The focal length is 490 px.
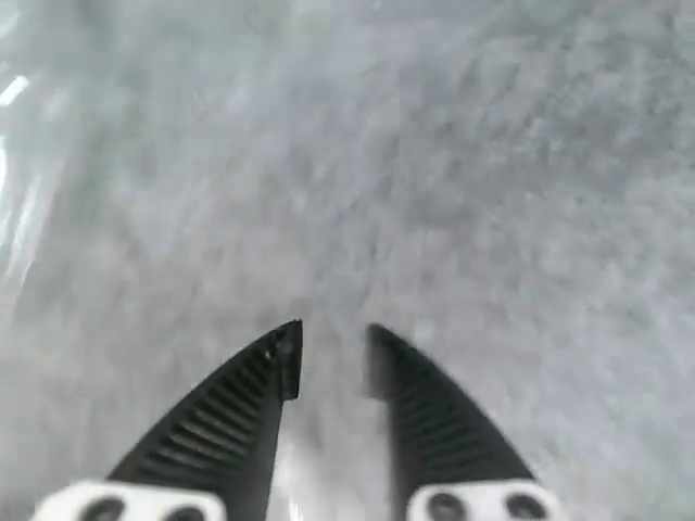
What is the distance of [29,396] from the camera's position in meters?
0.184

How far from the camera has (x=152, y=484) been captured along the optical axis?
0.256 ft

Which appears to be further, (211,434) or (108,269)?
(108,269)

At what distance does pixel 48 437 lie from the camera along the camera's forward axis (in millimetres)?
193

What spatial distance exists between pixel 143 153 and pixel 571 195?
0.128m

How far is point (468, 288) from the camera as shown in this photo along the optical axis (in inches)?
6.39

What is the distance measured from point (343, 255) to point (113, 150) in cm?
7.5

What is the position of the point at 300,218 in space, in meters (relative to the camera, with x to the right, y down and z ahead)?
(-0.018, -0.013, 0.153)

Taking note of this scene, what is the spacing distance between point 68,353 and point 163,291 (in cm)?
4.6

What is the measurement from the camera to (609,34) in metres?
0.129

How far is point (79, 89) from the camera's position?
0.138m

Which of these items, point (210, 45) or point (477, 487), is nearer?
point (477, 487)

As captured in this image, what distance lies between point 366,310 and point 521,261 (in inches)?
2.10

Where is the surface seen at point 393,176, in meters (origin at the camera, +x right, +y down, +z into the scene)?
(0.011, -0.026, 0.146)

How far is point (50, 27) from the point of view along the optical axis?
0.431 feet

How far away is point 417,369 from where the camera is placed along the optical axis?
0.115m

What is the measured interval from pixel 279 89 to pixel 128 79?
0.137 feet

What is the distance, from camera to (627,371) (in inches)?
6.92

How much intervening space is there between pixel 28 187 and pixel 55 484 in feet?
0.426

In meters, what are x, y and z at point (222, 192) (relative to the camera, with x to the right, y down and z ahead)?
(-0.041, -0.021, 0.149)
